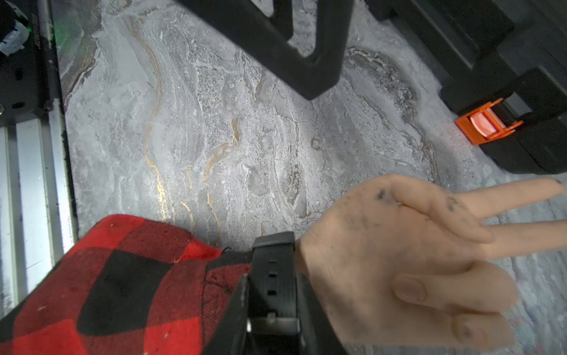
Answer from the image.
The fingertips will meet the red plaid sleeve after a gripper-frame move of 9.5 cm to the left, 2.8 cm down and 0.3 cm forward.
